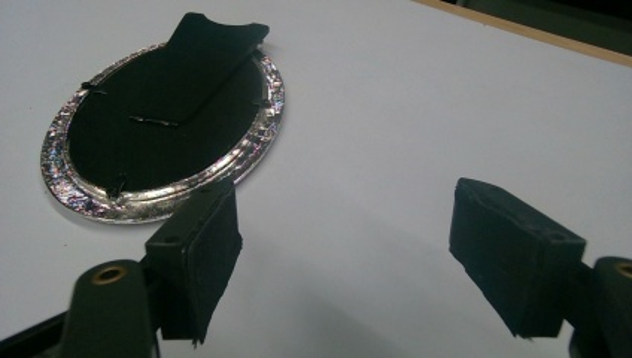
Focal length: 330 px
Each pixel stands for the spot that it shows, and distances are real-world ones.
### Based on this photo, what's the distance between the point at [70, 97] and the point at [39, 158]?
56 mm

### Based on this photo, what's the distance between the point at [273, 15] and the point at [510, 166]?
252 mm

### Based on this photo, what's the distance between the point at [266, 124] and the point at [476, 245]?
144 mm

